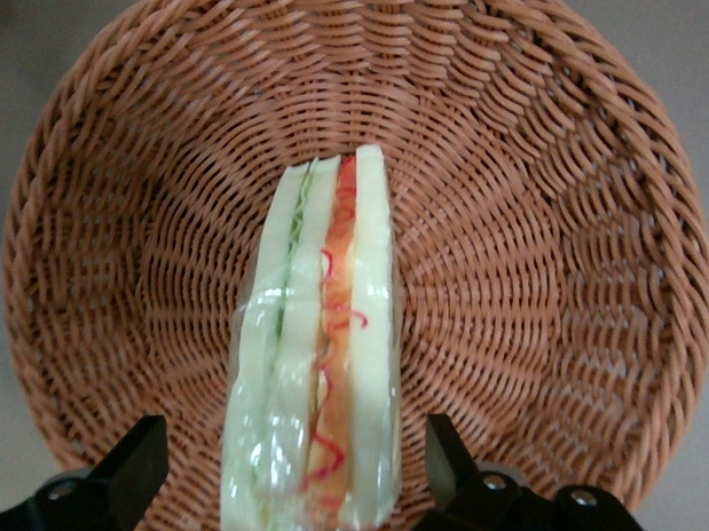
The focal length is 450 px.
Measured in 3D, the distance from point 514,102 to point 321,459 is 6 in.
Ranking point 321,459 and point 410,406 by depth, the farther comes out as point 410,406.
Along the camera's viewing axis, point 237,245 is 9 in out.
